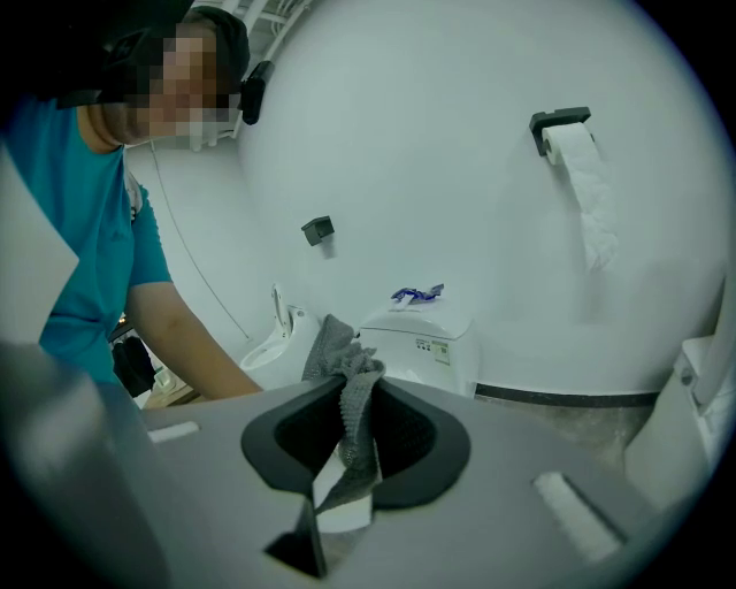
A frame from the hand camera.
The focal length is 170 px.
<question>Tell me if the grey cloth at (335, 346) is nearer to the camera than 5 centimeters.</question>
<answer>no</answer>
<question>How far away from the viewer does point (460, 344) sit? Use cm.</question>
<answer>Depth: 40.6 centimeters.</answer>
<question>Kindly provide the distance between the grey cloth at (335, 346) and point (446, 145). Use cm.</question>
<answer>They're about 68.4 centimeters apart.</answer>
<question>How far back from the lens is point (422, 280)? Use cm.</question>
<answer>The depth is 73.6 centimeters.</answer>
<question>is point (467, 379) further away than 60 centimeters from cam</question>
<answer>no</answer>
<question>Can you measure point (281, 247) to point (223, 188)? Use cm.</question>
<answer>Looks like 100.1 centimeters.</answer>
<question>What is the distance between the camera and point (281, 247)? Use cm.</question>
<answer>146.4 centimeters from the camera.</answer>
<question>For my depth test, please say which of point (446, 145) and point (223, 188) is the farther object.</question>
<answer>Point (223, 188) sits farther back.</answer>
